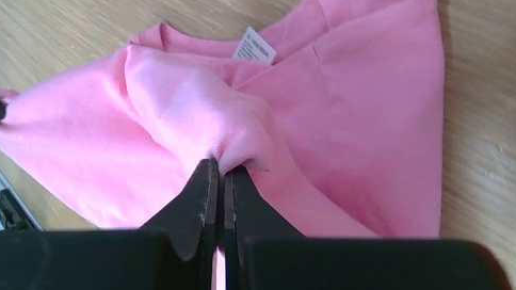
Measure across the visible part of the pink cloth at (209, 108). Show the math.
Physical size ≈ 22.8 cm
Edges: (7, 108), (441, 108)
Apparent size = 441 − 7 = 434 px
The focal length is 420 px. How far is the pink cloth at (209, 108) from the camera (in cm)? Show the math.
Depth = focal length × physical size / apparent size = 420 × 22.8 / 434 = 22.1 cm
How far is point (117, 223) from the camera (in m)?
0.21
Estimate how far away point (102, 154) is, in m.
0.21
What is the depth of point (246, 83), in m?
0.28
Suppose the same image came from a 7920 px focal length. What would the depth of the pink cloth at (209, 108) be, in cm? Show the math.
Depth = focal length × physical size / apparent size = 7920 × 22.8 / 434 = 416.1 cm
